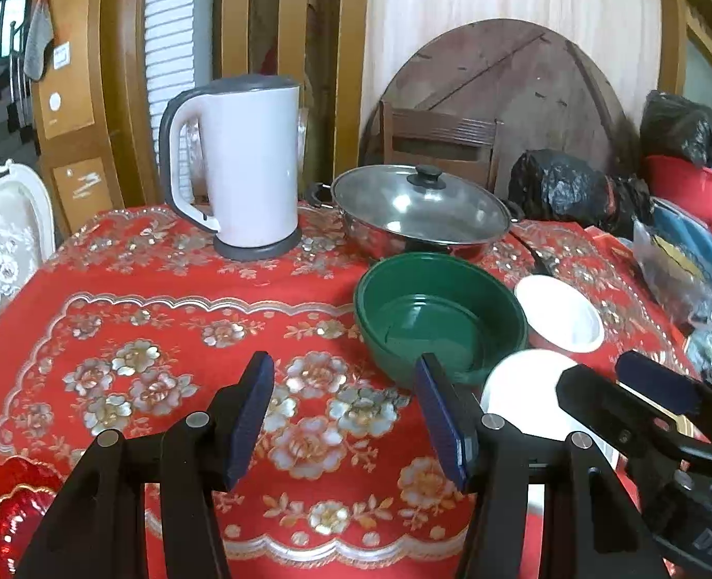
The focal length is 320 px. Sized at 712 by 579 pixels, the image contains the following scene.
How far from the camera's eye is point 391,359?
0.814ft

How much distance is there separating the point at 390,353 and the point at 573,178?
77.4 cm

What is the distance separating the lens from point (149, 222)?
19.88 inches

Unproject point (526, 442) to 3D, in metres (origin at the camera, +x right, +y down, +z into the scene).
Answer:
(0.044, 0.039, 0.067)

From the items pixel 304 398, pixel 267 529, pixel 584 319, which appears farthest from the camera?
pixel 584 319

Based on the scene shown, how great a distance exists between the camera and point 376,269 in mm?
332

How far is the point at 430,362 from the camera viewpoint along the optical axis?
0.11m

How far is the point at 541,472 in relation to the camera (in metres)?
0.06

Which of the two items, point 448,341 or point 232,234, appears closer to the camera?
point 448,341

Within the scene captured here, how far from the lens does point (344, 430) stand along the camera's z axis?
0.828 feet

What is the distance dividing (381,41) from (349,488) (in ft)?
3.64

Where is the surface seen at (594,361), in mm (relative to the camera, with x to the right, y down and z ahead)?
(310, 94, 321)

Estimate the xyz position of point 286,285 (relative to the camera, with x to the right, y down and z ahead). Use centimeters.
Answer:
(-8.7, -0.5, 39.4)

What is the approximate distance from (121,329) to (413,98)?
979mm

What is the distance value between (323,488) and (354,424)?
2.52 inches

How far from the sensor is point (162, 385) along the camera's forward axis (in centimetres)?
26.2

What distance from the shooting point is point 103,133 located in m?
0.68

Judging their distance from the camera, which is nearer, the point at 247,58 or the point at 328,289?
the point at 328,289

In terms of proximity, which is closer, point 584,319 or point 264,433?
point 264,433

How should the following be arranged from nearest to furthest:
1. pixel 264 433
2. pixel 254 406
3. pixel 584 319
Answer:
pixel 254 406 → pixel 264 433 → pixel 584 319

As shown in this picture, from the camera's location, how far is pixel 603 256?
0.54 metres

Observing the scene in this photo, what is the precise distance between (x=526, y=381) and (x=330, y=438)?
177 mm

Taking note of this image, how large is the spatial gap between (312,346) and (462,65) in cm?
99.7
